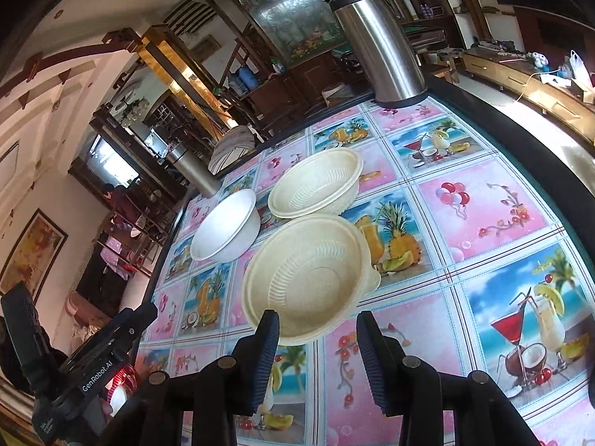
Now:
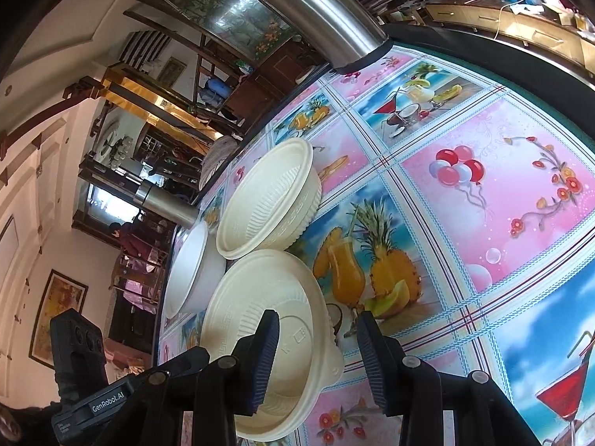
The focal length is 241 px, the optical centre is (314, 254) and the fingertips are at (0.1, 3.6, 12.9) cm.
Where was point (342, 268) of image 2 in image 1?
[369, 240]
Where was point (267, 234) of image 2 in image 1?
[322, 206]
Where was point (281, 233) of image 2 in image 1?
[331, 208]
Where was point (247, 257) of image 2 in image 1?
[304, 217]
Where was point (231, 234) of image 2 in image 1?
[286, 201]
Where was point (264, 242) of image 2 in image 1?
[319, 210]
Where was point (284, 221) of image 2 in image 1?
[336, 200]
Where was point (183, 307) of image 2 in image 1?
[217, 253]
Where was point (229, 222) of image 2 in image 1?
[285, 192]
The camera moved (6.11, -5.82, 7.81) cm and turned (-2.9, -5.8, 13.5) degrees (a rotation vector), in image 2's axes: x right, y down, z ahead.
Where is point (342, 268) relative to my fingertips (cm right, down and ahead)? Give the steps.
In image 1: (369, 240)
Lens distortion: small
With the camera's turn undone = (369, 240) rotated by (2.9, 5.8, -13.5) degrees = (389, 211)
Disparity in y = 211 - 268 = -57 px
Pixels from centre = 211 - 254 = -43 px
Depth = (focal length * move down - pixels from centre * move ahead) / disparity = (241 * (-5.82) - (-43) * 7.81) / (-57) = (-1402.62 - (-335.83)) / (-57) = -1066.79 / (-57) = 18.7 cm
Right of the camera = (x - centre x) * depth / focal length = (342 - 314) * 18.7 / 241 = 2.2 cm
Down from the camera = (y - centre y) * depth / focal length = (268 - 254) * 18.7 / 241 = 1.1 cm
Offset = (right, down, depth) - fingertips = (2.2, 1.1, 18.7) - (0.1, 3.6, 12.9) = (2.1, -2.5, 5.8) cm
Would closing now pinch that exact spot? no
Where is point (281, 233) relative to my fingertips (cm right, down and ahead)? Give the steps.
In image 1: (331, 208)
Lens distortion: small
With the camera's turn undone = (331, 208) rotated by (2.9, 5.8, -13.5) degrees = (343, 189)
Disparity in x = 343 - 281 = 62 px
Pixels from centre = 343 - 314 = 29 px
Depth = (focal length * move right - pixels from centre * move ahead) / disparity = (241 * 6.11 - 29 * 7.81) / 62 = (1472.51 - 226.49) / 62 = 1246.02 / 62 = 20.1 cm
Right of the camera = (x - centre x) * depth / focal length = (281 - 314) * 20.1 / 241 = -2.8 cm
Down from the camera = (y - centre y) * depth / focal length = (233 - 254) * 20.1 / 241 = -1.8 cm
Offset = (right, down, depth) - fingertips = (-2.8, -1.8, 20.1) - (0.1, 3.6, 12.9) = (-2.9, -5.4, 7.2) cm
Would closing now pinch that exact spot? no
